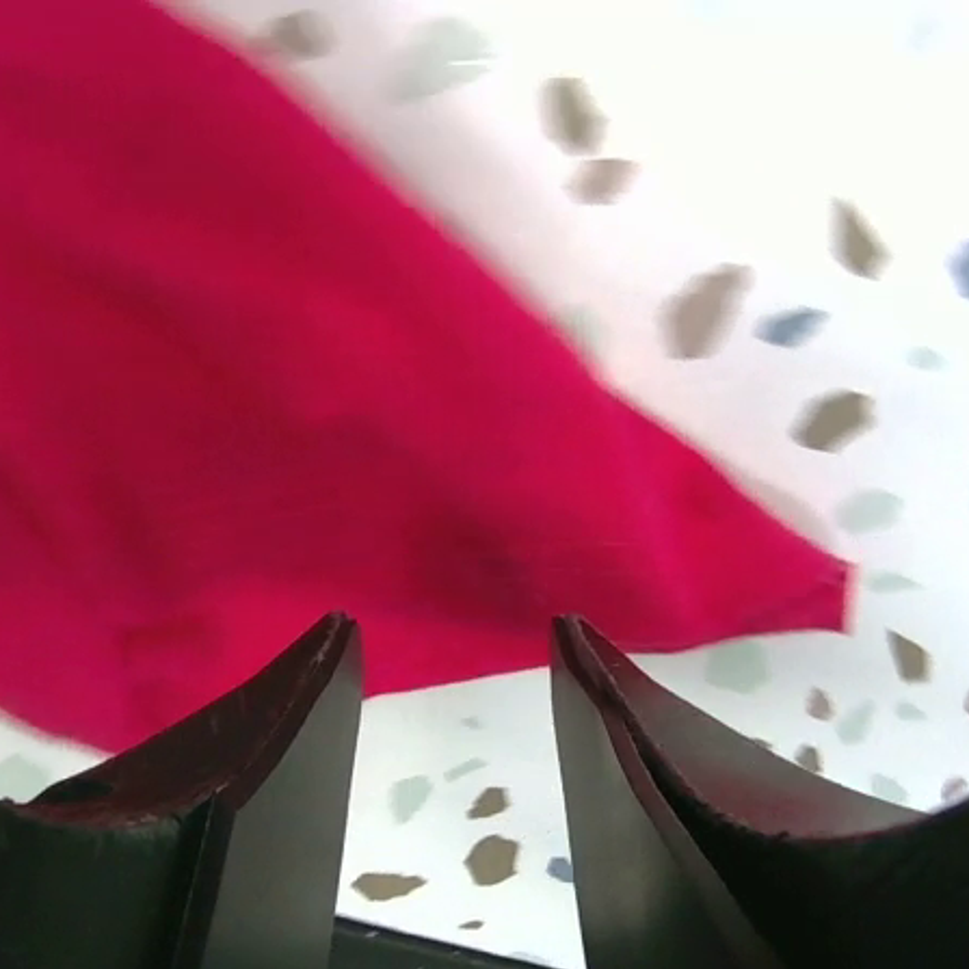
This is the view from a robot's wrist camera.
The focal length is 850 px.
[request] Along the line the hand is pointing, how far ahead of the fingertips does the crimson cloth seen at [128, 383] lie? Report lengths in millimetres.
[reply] Close to 46 millimetres.
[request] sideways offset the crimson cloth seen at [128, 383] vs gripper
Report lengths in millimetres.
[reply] It comes to 63 millimetres to the left.
